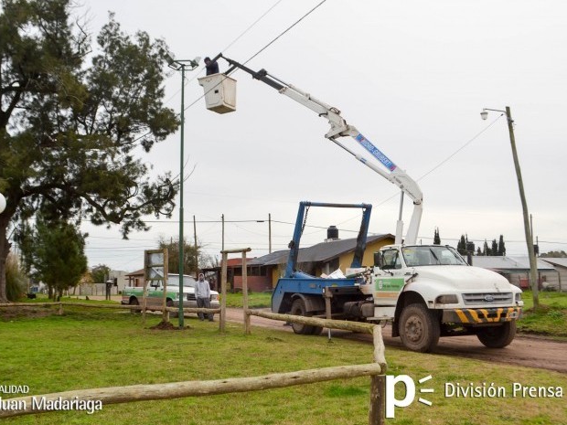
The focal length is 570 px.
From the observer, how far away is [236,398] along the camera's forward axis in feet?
22.5

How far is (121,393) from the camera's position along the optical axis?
386 cm

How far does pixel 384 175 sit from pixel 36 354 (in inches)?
371

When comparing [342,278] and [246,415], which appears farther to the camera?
[342,278]

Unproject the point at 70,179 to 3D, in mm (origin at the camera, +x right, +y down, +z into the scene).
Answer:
(-8201, -1269, 21701)

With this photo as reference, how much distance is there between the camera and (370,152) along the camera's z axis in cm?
1544

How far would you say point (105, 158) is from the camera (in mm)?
21354

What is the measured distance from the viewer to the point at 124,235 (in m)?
24.1

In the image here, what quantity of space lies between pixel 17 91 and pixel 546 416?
22.0 m

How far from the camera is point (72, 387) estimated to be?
7494 mm

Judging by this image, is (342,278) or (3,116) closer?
(342,278)

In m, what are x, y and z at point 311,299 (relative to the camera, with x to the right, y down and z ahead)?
(0.71, 2.23, 14.77)

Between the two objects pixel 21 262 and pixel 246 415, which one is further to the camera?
pixel 21 262

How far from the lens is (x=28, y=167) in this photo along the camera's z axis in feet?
64.5

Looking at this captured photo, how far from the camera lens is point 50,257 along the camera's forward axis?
36.5 metres

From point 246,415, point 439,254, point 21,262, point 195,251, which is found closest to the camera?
point 246,415

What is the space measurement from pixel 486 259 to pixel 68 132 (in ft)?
172

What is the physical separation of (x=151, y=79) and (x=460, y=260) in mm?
15956

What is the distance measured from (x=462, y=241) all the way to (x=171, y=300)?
6528cm

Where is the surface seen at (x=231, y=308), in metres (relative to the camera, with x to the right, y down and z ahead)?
(-2.79, 5.18, 30.77)

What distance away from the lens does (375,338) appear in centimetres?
653

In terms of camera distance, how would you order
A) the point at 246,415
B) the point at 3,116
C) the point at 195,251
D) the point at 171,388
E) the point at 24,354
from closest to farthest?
the point at 171,388 < the point at 246,415 < the point at 24,354 < the point at 3,116 < the point at 195,251

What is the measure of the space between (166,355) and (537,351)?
7612 millimetres
